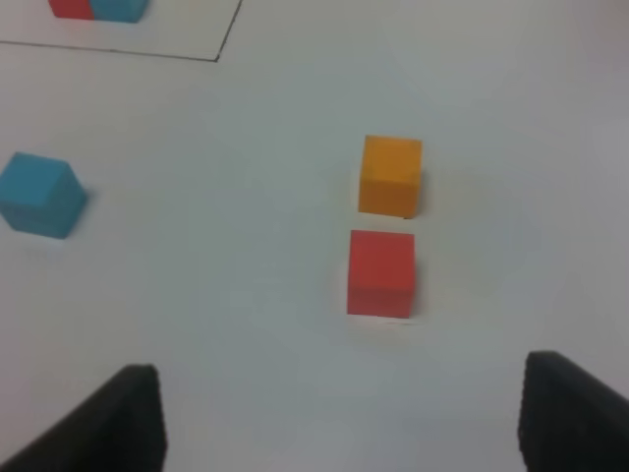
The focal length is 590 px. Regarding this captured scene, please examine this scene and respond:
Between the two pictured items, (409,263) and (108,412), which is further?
(409,263)

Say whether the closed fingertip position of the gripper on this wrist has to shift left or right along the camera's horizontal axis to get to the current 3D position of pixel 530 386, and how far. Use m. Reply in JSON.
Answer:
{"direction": "right", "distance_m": 0.037}

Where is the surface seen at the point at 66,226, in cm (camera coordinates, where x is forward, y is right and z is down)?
(42.8, -17.6, -0.9)

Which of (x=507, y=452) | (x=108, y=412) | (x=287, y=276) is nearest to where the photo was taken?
(x=108, y=412)

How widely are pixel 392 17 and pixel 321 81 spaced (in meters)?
0.120

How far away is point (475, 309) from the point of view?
0.385 meters

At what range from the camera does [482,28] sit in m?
0.572

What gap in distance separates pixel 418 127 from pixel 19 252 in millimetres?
319

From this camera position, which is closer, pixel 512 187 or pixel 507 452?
pixel 507 452

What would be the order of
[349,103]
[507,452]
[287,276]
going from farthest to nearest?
[349,103] → [287,276] → [507,452]

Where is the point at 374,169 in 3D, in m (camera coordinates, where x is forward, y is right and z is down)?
(0.407, 0.043, -0.048)

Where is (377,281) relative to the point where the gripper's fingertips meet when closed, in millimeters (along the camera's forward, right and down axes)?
(237, 35, -5)

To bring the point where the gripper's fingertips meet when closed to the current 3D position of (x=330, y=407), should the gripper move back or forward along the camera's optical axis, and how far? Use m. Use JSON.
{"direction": "forward", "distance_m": 0.228}

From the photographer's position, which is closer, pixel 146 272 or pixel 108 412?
pixel 108 412

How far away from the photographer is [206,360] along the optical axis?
1.208 ft

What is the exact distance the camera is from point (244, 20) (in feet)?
1.929

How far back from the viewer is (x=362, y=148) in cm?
47.7

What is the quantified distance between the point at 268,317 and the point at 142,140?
0.199 metres

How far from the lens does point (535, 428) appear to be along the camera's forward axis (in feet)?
0.369

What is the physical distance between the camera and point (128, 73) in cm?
53.8

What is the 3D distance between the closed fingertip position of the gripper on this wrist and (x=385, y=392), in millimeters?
243

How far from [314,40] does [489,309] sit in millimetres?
316

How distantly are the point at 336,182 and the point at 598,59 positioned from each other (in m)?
0.279

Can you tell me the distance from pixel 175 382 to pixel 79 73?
32.2 cm

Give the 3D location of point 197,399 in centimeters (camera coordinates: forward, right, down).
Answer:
(35.3, -6.8, 9.5)

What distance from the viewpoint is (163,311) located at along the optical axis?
390mm

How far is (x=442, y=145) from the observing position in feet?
1.566
